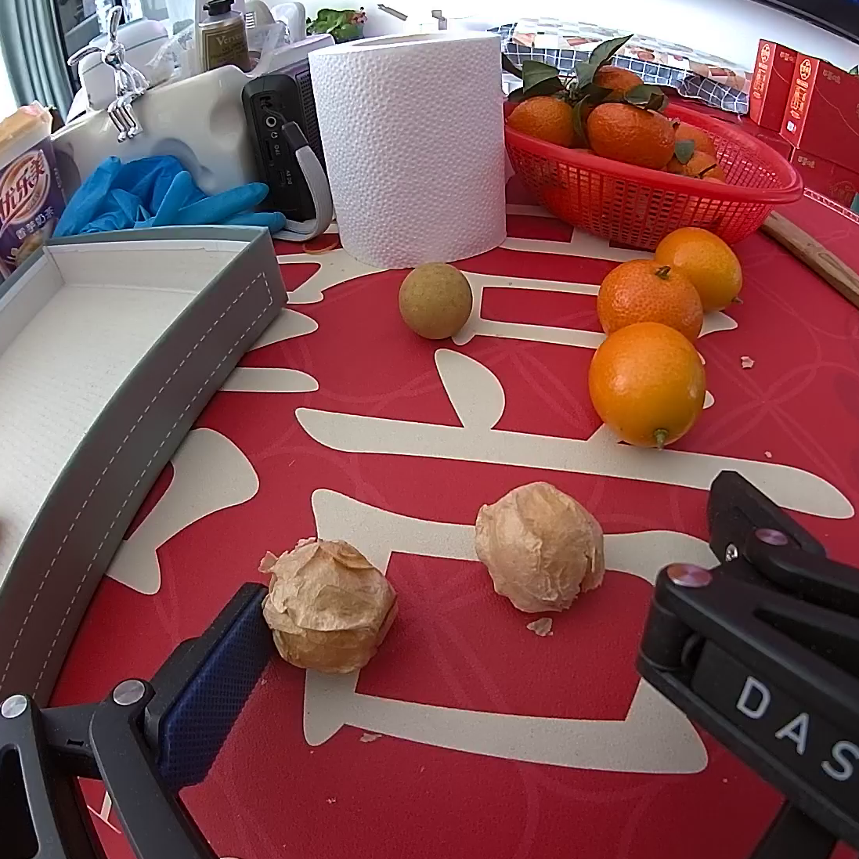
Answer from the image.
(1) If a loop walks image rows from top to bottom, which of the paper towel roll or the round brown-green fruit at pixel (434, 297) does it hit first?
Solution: the paper towel roll
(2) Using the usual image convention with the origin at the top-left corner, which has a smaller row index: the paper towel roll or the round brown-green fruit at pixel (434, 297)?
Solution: the paper towel roll
